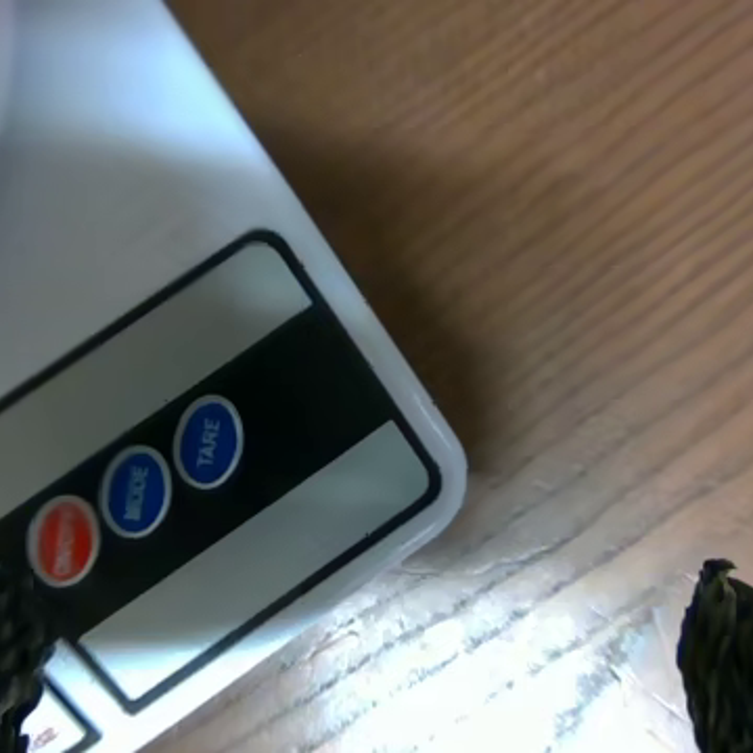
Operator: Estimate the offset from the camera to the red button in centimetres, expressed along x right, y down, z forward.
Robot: -5.0, 2.5, 10.9
